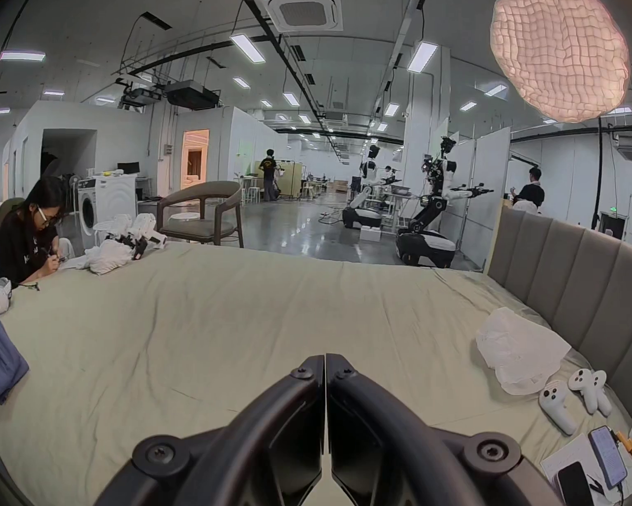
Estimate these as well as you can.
Input: the spot at <358, 294> vs the spot at <319, 190>, which is further away
Output: spot at <319, 190>
Input: Would the spot at <428, 295> be farther from the viewpoint than the spot at <248, 126>?
Output: No.
Input: How much farther off is the spot at <126, 272> than the spot at <364, 426> in mm?
Output: 627
Input: From the spot at <319, 190>, how far is the spot at <508, 361> in mm?
Output: 7424
Input: How far off is the spot at <508, 361> from whoever took this picture in mm?
Output: 338
Input: How far is the spot at <364, 426> located from the spot at <248, 126> in mm?
Output: 8149
